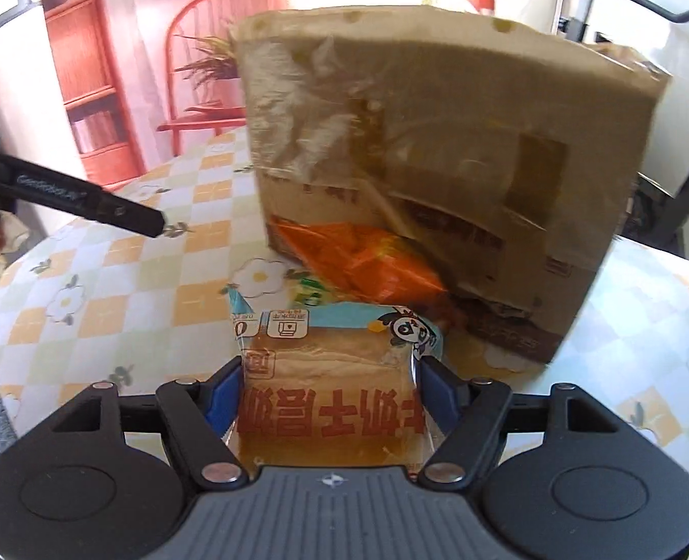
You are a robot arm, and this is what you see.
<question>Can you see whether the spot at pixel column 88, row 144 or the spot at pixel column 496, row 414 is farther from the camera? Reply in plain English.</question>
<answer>It would be the spot at pixel column 88, row 144.</answer>
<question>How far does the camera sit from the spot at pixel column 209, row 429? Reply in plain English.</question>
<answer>Looks like 6.9 cm.</answer>
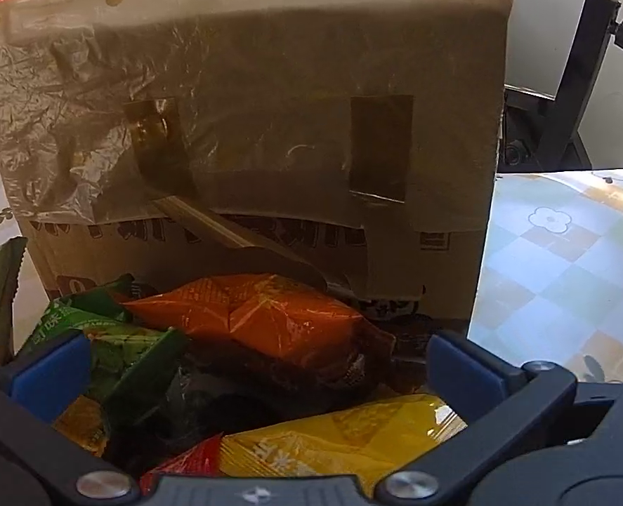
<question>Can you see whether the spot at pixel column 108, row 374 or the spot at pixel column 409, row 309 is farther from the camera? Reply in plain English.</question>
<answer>It would be the spot at pixel column 409, row 309.</answer>
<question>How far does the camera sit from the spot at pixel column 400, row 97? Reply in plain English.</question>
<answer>Looks like 21.9 cm.</answer>
